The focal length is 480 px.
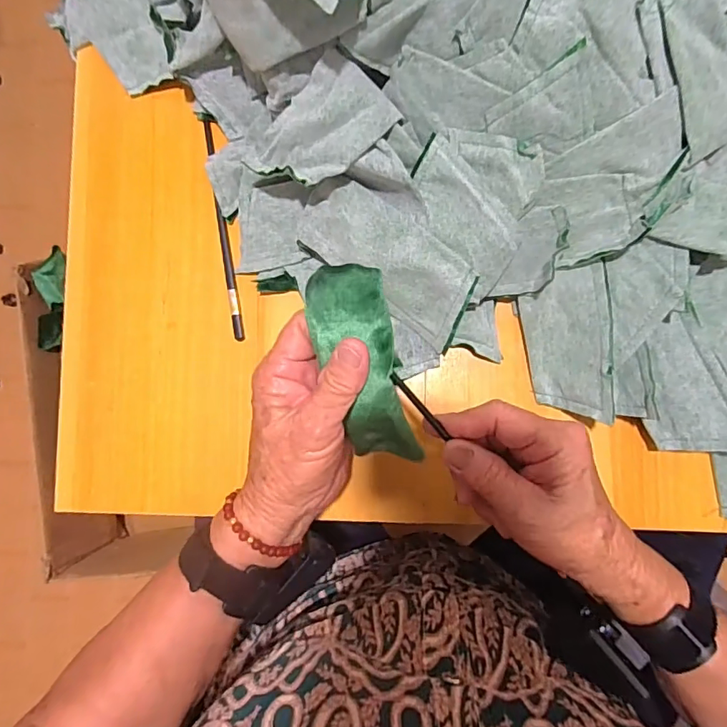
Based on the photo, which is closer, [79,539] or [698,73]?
[698,73]

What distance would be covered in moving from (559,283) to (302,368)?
20.0 centimetres

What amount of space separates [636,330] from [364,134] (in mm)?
227

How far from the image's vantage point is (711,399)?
1.089 feet

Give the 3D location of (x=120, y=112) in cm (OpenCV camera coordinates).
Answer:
(-20.3, -21.0, 40.3)

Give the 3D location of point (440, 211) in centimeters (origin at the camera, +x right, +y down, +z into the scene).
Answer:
(5.3, -10.5, 33.3)

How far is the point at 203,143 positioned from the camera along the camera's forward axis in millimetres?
399

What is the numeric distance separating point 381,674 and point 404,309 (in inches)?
9.02

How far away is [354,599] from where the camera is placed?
346 millimetres

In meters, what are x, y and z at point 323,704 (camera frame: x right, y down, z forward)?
(-0.020, 0.172, 0.243)

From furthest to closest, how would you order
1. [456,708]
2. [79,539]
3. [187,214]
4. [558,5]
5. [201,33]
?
[79,539], [187,214], [201,33], [558,5], [456,708]

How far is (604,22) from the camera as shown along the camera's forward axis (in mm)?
282

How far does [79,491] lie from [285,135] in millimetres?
317

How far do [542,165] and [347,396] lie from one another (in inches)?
7.64

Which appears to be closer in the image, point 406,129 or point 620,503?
point 406,129

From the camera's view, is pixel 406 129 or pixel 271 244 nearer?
pixel 406 129

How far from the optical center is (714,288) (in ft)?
1.18

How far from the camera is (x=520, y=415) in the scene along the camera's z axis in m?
0.28

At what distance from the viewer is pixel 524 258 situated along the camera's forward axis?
34.3 cm

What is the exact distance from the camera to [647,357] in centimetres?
33.7

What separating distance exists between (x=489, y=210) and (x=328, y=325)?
0.14 m

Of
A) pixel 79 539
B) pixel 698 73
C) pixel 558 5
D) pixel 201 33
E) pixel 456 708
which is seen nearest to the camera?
pixel 456 708

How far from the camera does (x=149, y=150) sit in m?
0.40
